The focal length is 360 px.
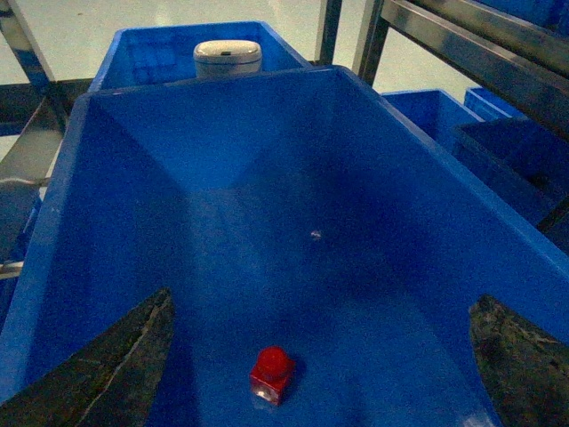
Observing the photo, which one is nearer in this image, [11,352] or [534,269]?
[11,352]

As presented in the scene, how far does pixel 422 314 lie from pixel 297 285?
14.7 centimetres

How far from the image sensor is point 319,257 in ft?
1.52

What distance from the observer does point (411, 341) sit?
1.223 ft

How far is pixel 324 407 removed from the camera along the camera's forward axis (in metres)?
0.32

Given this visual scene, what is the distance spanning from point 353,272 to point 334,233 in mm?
72

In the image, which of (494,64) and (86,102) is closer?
(86,102)

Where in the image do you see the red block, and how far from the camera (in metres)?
(271, 376), 0.298 metres

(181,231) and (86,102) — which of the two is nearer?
(86,102)

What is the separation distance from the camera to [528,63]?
1.637ft

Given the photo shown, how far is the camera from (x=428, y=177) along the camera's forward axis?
1.130 feet

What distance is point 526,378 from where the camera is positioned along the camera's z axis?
0.08m

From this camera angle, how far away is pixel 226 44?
2.390ft

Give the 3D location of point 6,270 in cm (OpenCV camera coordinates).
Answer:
(-40.3, 7.2, 49.6)

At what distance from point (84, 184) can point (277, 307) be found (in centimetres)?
23.5

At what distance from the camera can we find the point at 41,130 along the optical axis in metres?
0.71

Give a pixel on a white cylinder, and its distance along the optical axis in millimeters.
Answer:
[228,58], 677 millimeters

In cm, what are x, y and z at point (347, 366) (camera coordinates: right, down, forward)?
(5.6, 14.7, 35.2)

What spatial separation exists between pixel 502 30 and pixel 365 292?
47.9 centimetres
